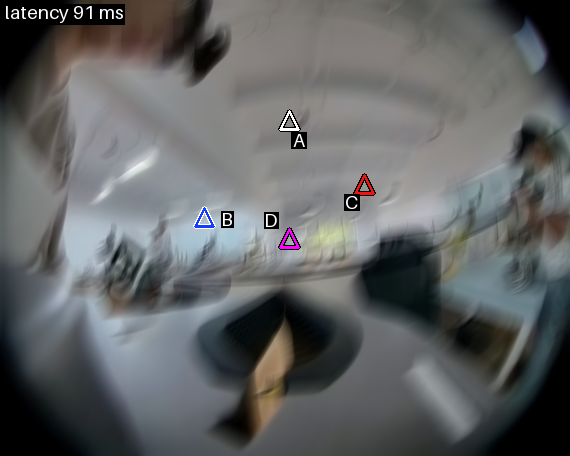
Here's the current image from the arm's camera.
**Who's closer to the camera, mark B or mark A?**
mark A

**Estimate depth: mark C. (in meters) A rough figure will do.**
about 5.5 m

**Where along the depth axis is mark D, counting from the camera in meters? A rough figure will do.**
about 6.5 m

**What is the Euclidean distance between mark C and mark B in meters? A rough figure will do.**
about 7.7 m

